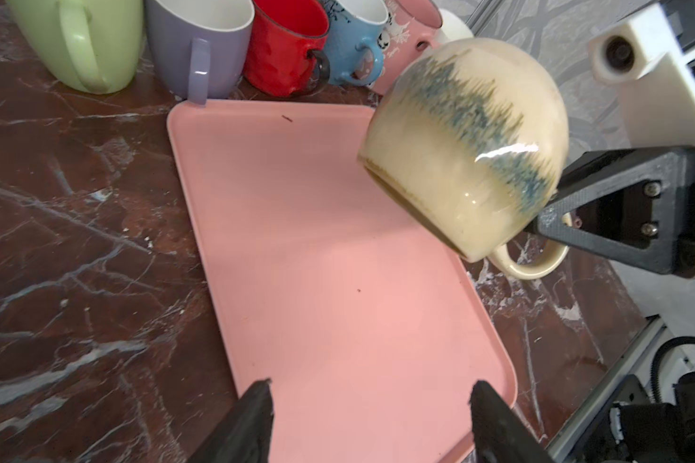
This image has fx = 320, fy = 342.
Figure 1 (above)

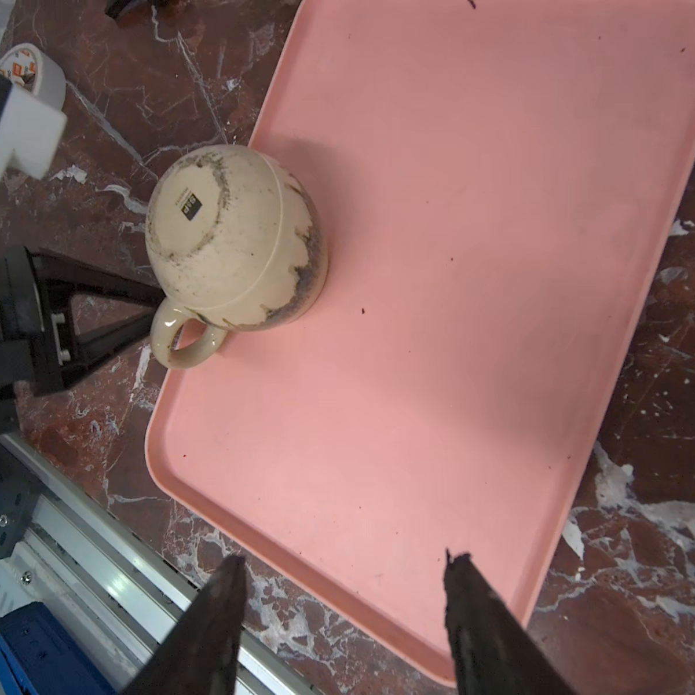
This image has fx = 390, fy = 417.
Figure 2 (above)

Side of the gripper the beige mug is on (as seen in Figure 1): right
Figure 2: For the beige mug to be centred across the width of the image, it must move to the right.
